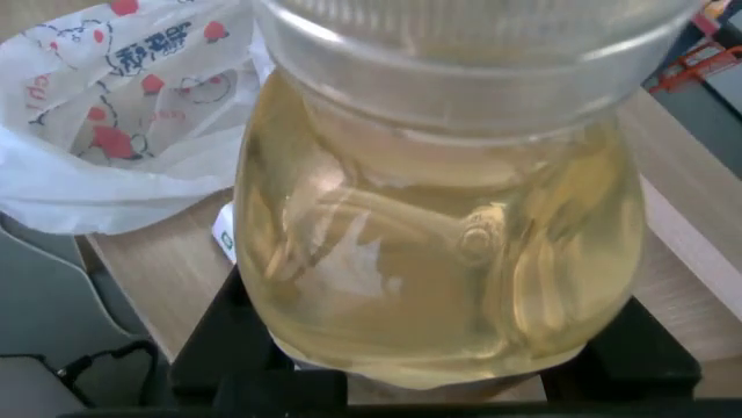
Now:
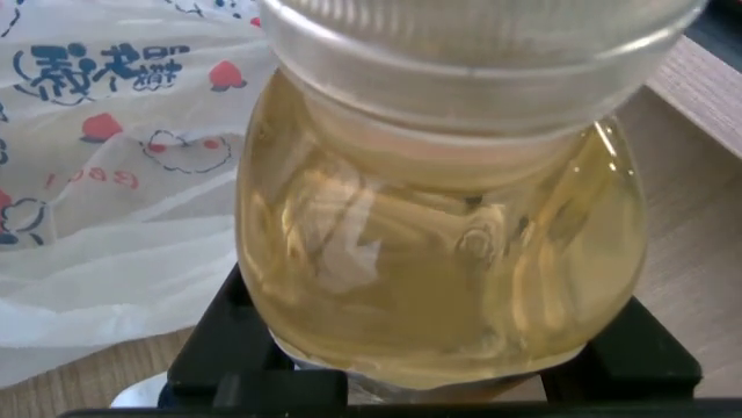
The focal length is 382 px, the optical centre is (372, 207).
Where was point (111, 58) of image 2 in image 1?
[150, 43]
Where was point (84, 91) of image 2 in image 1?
[139, 65]
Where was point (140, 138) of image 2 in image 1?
[175, 86]
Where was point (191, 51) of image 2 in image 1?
[192, 24]
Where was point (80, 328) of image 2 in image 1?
[196, 187]
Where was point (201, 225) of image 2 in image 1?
[226, 134]
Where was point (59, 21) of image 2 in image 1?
[126, 34]
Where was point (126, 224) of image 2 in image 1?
[188, 140]
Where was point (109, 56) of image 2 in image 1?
[149, 41]
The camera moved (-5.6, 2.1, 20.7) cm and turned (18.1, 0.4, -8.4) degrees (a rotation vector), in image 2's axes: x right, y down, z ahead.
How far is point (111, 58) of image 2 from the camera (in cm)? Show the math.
Same point in image 1: (150, 43)
Lens distortion: small
With the camera's turn undone = (150, 43) rotated by (-18.1, -0.4, 8.4) degrees = (182, 145)
Shift in y = 145 − 58 = 87 px
Pixels from centre = 145 − 207 = -62 px
Depth = (focal length × move down − pixels from centre × move ahead) ÷ shift = (382 × 2.1 − (-62) × 20.7) ÷ 87 = (802.2 − (-1283.4)) ÷ 87 = 2085.6 ÷ 87 = 24.0 cm
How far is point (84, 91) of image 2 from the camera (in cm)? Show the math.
Same point in image 1: (139, 65)
Lens distortion: small
With the camera's turn undone = (139, 65) rotated by (-18.1, -0.4, 8.4) degrees = (166, 161)
Shift in x = 166 − 84 = 82 px
Pixels from centre = 166 − 372 = -206 px
Depth = (focal length × move right − pixels from centre × move ahead) ÷ shift = (382 × (-5.6) − (-206) × 20.7) ÷ 82 = (-2139.2 − (-4264.2)) ÷ 82 = 2125 ÷ 82 = 25.9 cm
